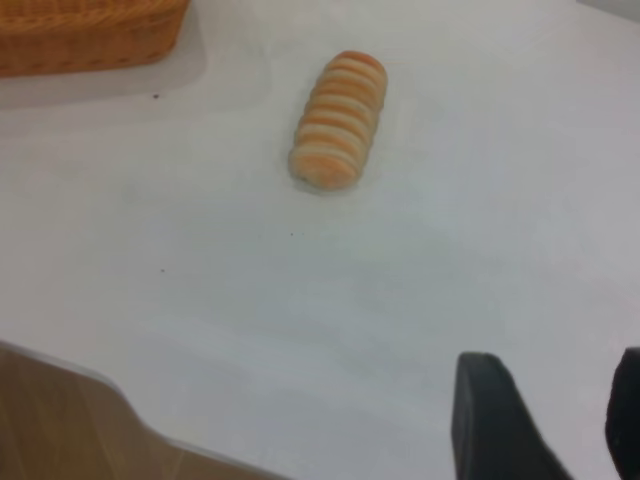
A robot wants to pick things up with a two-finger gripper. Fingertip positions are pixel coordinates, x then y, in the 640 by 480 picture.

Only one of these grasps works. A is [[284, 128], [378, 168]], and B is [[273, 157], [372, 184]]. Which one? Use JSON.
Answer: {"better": "A", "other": "off_balance"}

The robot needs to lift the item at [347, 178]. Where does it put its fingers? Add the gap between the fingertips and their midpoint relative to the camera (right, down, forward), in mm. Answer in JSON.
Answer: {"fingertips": [[292, 111], [384, 139]], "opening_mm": 87, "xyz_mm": [21, -107, 546]}

